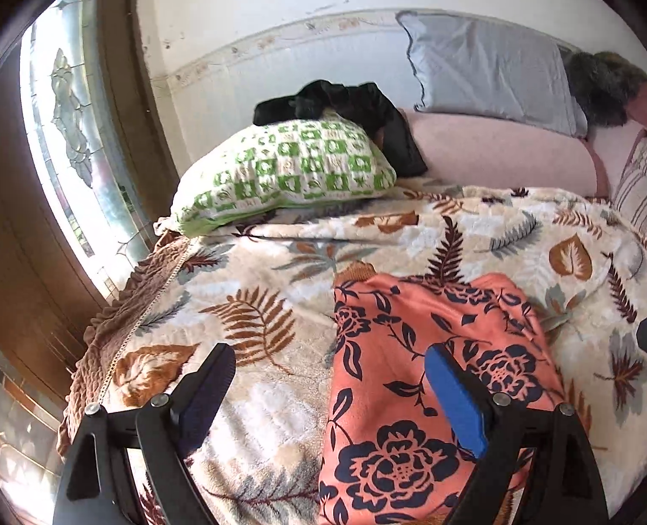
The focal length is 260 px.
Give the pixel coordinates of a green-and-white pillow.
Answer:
(287, 170)

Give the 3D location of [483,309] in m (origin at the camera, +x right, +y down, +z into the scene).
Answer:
(0.170, 0.048, 0.236)

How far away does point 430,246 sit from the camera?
1.399ft

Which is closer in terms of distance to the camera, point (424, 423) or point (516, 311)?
point (424, 423)

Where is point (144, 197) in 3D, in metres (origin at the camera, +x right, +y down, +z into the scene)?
(-0.712, -0.266, 0.839)

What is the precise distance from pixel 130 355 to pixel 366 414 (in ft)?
1.195

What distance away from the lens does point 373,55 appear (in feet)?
2.147

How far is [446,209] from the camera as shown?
1.697 feet

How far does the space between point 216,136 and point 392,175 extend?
0.824m

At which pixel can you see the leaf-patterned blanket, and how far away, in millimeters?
[266, 323], 343 millimeters

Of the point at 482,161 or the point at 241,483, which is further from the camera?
the point at 482,161

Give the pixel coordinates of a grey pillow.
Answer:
[491, 68]

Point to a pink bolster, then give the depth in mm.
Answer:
(499, 157), 521 mm

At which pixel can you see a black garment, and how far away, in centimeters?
(351,106), 57.6 centimeters

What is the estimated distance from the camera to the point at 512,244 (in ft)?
1.290

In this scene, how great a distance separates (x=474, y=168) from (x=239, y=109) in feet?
2.826

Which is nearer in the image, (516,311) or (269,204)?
(516,311)

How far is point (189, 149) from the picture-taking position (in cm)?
101.5

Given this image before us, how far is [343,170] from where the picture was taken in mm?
498

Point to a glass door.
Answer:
[79, 132]

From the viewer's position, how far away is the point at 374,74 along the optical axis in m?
0.698

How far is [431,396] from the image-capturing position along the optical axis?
0.601 ft

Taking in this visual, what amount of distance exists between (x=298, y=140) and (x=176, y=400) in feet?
1.755
